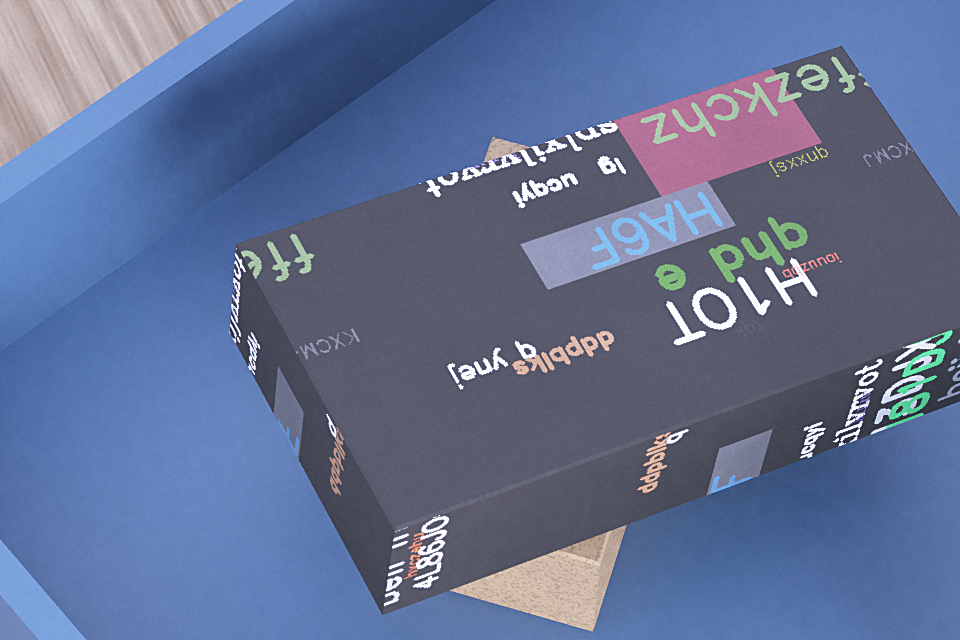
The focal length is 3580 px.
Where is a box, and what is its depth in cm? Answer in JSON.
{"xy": [605, 324], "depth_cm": 89.2}
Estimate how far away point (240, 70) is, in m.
0.974
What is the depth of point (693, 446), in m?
0.887
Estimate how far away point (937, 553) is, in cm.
97.1
